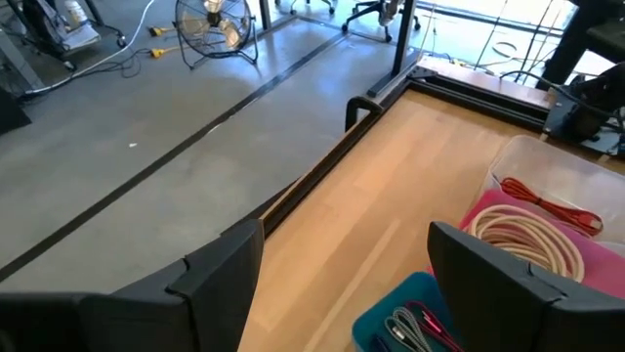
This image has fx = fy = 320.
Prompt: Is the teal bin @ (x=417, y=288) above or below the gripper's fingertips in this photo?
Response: below

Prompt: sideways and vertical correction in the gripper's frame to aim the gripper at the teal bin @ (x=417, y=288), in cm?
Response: right 12.0 cm, then down 21.5 cm

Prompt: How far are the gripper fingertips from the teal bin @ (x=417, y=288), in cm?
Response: about 34.2 cm

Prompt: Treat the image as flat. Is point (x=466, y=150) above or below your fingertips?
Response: above

